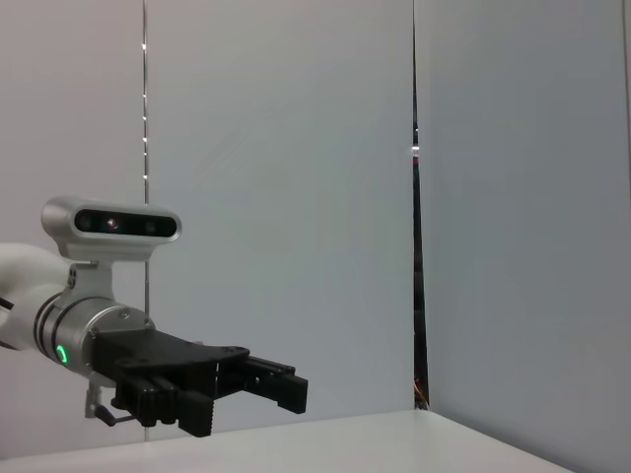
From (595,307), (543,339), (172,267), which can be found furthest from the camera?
(172,267)

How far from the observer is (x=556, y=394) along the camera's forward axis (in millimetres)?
701

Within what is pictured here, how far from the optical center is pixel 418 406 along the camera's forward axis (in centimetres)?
95.4

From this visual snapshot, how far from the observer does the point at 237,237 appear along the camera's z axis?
2.726 feet

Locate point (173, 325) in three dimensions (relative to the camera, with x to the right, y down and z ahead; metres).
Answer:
(-0.198, 0.117, 0.796)

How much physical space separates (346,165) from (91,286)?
54.2 centimetres

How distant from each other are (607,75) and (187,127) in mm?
506

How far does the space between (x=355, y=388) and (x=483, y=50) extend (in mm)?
517

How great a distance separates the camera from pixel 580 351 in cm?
66.5

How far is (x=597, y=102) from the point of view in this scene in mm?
625

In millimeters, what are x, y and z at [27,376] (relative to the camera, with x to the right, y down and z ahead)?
(-356, 168, 729)

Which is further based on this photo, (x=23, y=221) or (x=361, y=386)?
(x=361, y=386)

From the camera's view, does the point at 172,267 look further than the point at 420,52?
No

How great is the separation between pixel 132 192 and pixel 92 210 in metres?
0.40

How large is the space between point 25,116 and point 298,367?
19.11 inches

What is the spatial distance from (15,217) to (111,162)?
13.0cm

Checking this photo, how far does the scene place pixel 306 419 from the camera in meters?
0.87

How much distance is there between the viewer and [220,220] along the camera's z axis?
821mm

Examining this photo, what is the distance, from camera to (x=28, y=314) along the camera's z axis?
417 millimetres

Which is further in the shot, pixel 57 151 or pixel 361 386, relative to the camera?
pixel 361 386

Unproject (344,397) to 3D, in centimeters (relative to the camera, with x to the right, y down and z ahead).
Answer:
(3.4, 24.1, 90.0)

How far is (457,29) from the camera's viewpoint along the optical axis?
84.7 centimetres

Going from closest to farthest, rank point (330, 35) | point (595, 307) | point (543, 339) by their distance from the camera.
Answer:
point (595, 307)
point (543, 339)
point (330, 35)
